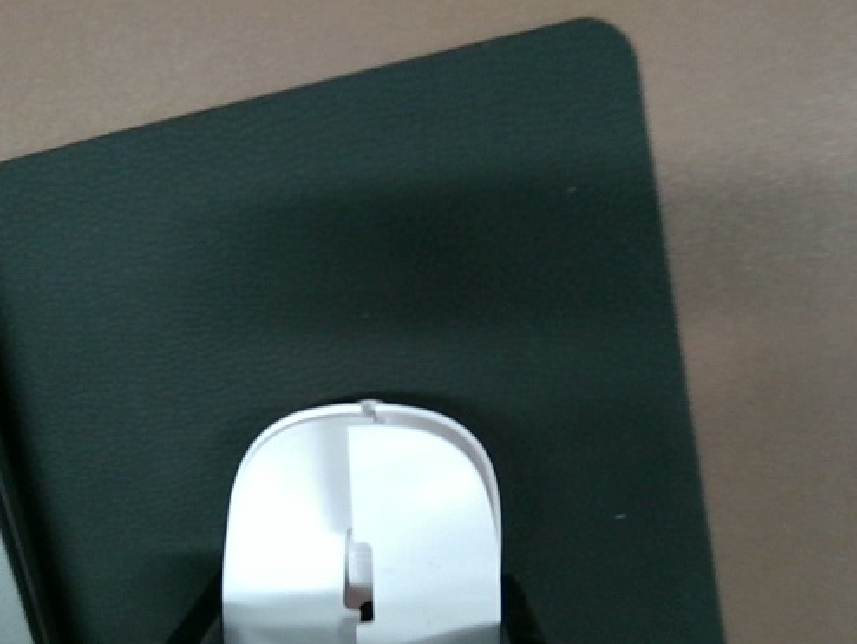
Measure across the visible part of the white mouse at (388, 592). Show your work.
Real span ≈ 5.3 cm
Opposite edges: (222, 592), (498, 592)
Span in pixels = 498 - 222 = 276 px
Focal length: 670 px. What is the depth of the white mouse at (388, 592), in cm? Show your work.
Depth = focal length * real span / span in pixels = 670 * 5.3 / 276 = 12.9 cm
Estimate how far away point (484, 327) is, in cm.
14.9
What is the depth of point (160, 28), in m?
0.14
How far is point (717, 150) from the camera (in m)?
0.14
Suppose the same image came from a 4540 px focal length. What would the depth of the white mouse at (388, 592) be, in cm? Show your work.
Depth = focal length * real span / span in pixels = 4540 * 5.3 / 276 = 87.2 cm
